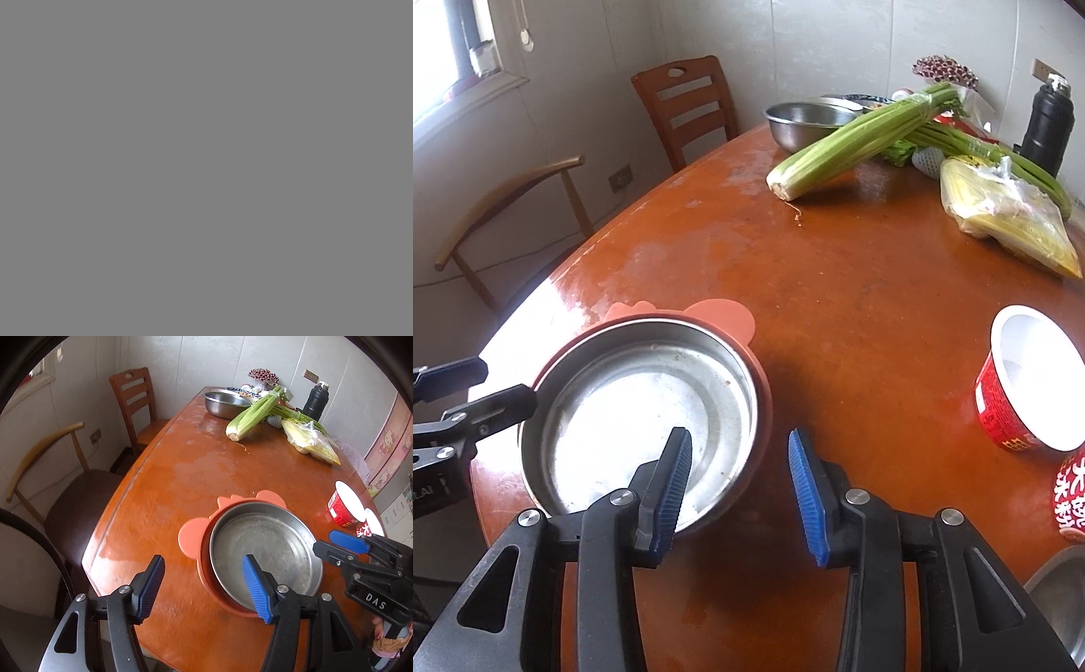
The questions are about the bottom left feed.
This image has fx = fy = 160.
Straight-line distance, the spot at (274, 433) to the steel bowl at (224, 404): 18.9cm.
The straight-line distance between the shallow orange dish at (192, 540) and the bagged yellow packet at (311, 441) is 43.4cm.
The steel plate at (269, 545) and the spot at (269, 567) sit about 2.6cm from each other.
